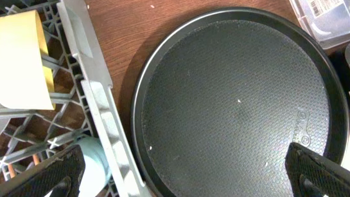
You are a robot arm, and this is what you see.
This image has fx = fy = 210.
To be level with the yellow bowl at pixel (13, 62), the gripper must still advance 11.4 cm.
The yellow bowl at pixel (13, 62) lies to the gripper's left.
